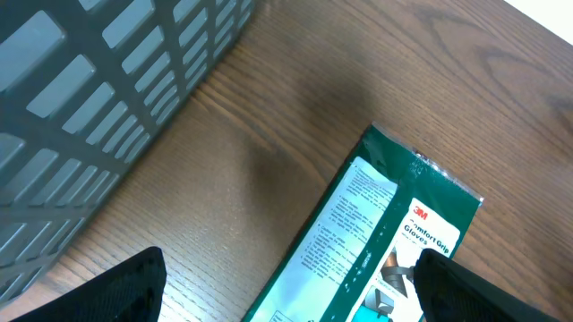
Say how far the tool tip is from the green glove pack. About 0.212 m from the green glove pack.
